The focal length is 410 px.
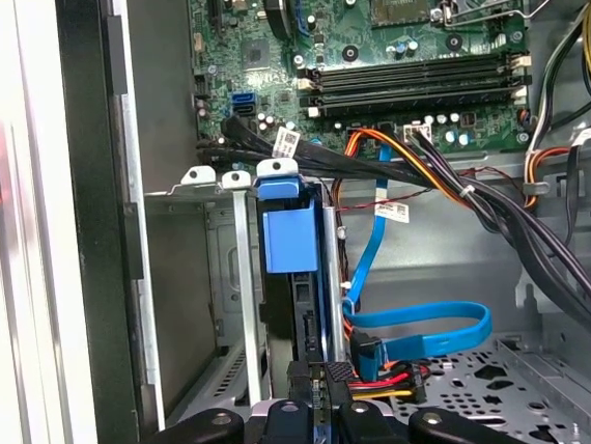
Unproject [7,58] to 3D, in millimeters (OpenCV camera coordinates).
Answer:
(-251, -143, 352)

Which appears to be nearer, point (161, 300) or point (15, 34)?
point (161, 300)

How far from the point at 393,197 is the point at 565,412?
14.8 centimetres

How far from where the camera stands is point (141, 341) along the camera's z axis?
0.170 meters

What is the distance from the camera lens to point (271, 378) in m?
0.182

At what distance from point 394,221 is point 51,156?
0.296 meters

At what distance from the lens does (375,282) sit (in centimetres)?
33.0

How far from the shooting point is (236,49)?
0.314 m

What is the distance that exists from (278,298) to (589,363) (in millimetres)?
207

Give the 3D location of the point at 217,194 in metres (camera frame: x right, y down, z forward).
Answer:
(-0.039, -0.014, 0.203)

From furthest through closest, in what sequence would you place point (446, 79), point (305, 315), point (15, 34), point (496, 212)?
1. point (15, 34)
2. point (446, 79)
3. point (496, 212)
4. point (305, 315)

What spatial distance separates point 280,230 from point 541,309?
193 millimetres

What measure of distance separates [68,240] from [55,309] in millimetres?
63

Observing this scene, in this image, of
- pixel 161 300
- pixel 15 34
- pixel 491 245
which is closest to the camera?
pixel 161 300

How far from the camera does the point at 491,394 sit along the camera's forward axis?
0.244 m

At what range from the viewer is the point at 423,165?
251 millimetres

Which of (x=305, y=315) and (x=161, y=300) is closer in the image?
(x=305, y=315)

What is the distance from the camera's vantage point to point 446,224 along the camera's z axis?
0.323m

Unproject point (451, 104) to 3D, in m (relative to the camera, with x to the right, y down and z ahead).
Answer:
(0.111, -0.084, 0.293)

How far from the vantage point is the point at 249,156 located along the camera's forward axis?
0.260m

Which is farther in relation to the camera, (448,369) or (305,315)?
(448,369)

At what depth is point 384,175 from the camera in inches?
10.13

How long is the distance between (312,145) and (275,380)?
0.131m
